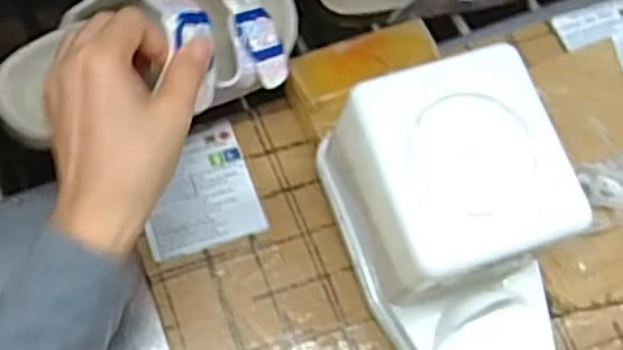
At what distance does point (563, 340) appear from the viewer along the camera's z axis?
1.493 feet

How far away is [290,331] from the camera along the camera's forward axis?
0.436 metres

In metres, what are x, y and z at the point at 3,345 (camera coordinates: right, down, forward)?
(-0.142, 0.078, 0.319)

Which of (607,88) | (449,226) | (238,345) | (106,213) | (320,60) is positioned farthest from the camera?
(607,88)

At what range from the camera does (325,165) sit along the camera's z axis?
1.502ft

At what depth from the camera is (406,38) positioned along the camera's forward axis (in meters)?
0.493

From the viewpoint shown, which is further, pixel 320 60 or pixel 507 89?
pixel 320 60

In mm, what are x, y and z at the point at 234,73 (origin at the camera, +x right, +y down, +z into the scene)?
(-48, -61, 447)

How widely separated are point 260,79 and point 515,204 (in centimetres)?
17.2

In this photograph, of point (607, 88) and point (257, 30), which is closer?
point (257, 30)

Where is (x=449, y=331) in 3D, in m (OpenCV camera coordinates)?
(0.078, 0.089, 0.415)

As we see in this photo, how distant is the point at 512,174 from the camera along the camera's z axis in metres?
0.381

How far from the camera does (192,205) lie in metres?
0.464

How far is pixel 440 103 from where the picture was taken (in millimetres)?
383

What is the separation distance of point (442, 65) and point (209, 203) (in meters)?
0.171

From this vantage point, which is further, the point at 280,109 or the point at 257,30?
the point at 280,109

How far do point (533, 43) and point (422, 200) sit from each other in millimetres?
237

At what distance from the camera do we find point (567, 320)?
1.488 feet

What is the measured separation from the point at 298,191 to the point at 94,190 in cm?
17.0

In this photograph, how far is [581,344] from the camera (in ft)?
1.487

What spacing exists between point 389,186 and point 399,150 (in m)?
0.018

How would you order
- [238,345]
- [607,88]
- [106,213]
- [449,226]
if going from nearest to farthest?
[106,213]
[449,226]
[238,345]
[607,88]

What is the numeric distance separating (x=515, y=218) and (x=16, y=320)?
248 millimetres
